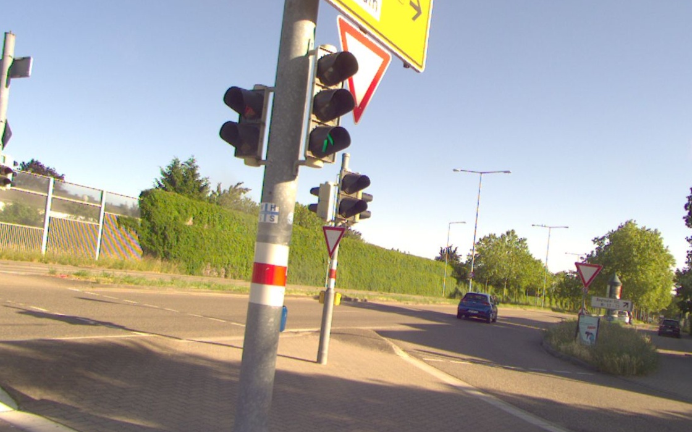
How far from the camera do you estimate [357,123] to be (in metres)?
5.05

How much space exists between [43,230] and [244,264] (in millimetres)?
17191

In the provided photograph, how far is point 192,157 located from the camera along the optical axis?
203 ft

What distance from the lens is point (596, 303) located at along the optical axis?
27.1 meters

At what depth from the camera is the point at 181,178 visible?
60.5 m

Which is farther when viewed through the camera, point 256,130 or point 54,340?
point 54,340

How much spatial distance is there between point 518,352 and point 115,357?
40.8ft

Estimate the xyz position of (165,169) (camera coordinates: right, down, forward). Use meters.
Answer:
(-17.59, -4.28, 61.50)

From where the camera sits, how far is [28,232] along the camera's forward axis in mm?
37718

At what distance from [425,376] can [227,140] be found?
627 centimetres

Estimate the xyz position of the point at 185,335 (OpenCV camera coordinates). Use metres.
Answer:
(-2.94, 2.12, 11.18)

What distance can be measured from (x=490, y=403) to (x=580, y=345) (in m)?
9.87

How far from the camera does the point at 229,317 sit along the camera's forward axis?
1539cm

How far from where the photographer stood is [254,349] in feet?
34.4

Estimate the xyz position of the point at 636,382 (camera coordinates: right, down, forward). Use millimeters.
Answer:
(6740, 3710, 13529)

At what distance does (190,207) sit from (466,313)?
2668 centimetres

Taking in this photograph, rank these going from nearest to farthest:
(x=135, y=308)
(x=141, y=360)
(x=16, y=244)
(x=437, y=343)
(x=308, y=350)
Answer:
(x=141, y=360) → (x=308, y=350) → (x=135, y=308) → (x=437, y=343) → (x=16, y=244)

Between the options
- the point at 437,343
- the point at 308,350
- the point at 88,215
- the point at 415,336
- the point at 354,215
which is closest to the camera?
the point at 354,215

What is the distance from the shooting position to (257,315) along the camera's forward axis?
55.4ft

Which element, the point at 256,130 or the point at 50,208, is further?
the point at 50,208

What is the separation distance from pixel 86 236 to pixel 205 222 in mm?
10777

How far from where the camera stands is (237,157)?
507 cm

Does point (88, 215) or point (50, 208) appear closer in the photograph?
point (50, 208)
